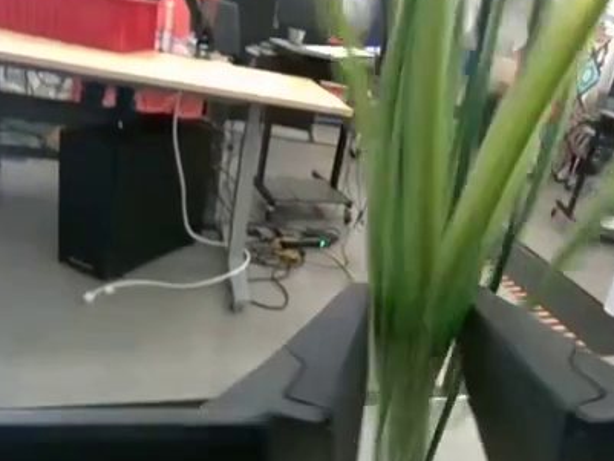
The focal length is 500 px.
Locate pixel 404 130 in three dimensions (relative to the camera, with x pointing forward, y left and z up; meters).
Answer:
(0.090, -0.018, 0.018)

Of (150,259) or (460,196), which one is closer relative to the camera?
(460,196)

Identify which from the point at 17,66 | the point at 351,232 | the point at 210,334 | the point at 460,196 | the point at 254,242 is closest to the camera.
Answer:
the point at 460,196

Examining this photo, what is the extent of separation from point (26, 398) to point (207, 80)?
3.622 ft

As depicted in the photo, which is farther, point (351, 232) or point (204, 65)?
point (351, 232)

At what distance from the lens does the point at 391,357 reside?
10.2cm

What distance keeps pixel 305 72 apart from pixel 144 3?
2.899 feet

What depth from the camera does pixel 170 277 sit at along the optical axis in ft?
7.116

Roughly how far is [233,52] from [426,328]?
2716mm

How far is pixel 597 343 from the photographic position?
2170mm

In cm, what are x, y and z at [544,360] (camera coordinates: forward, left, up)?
(6.8, -3.4, -1.9)

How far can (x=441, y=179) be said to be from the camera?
9.0cm

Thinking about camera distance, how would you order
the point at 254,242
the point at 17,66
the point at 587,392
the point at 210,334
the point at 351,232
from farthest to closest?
the point at 351,232, the point at 254,242, the point at 210,334, the point at 17,66, the point at 587,392

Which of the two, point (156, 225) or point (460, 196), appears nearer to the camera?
point (460, 196)

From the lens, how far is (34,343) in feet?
5.565

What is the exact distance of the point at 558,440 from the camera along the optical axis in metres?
0.060

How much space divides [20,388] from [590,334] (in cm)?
228.7

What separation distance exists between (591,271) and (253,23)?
2478 mm

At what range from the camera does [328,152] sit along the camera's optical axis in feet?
13.293

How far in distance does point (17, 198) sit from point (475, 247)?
115.14 inches

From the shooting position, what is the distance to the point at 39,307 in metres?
1.871

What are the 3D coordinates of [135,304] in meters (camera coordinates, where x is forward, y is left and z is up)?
(1.976, 0.632, -0.275)

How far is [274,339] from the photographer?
1.895 m
